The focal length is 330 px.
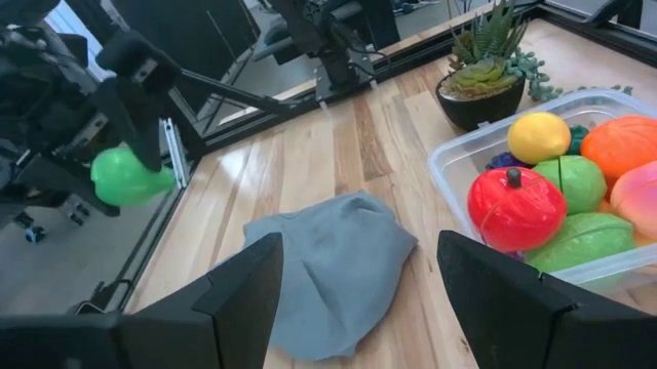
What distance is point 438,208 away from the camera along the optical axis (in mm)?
360

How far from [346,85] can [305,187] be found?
0.875ft

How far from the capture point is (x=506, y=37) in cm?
38.4

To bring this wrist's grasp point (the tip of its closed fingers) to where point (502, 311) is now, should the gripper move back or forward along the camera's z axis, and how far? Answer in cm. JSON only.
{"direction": "back", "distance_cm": 3.7}

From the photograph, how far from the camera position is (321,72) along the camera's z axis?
754 mm

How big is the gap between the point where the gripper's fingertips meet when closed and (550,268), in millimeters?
177

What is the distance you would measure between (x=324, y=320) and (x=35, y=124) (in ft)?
0.943

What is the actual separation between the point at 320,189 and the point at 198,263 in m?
0.200

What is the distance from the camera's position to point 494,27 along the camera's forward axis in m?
0.389

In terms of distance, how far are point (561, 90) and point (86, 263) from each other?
2.972 meters

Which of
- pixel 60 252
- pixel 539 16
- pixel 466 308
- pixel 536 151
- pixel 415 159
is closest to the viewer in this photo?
pixel 466 308

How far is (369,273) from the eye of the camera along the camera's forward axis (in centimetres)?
28.9

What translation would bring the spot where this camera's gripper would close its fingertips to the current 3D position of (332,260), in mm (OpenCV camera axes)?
(-8, 48, 190)

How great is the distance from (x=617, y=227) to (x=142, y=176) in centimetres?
33.8

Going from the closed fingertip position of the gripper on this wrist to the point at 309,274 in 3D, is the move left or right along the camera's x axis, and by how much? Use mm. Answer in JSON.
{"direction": "left", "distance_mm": 29}

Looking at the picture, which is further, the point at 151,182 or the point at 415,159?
the point at 415,159

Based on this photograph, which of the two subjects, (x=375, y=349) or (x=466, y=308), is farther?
(x=375, y=349)

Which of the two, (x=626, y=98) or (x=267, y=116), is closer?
(x=626, y=98)

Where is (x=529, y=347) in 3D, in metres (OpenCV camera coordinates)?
(0.039, 0.032, 0.065)

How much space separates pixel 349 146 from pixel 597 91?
0.315m

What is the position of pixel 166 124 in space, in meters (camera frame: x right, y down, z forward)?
(-0.340, -0.129, 0.693)

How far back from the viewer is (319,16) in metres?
0.579

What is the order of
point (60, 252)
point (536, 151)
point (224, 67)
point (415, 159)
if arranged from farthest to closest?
1. point (224, 67)
2. point (60, 252)
3. point (415, 159)
4. point (536, 151)

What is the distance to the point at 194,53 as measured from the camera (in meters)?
4.077

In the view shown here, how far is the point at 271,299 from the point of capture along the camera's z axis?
9.0 cm

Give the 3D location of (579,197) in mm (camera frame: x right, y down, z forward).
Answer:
(175, 8, 231)

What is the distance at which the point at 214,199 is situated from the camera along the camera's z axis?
0.585m
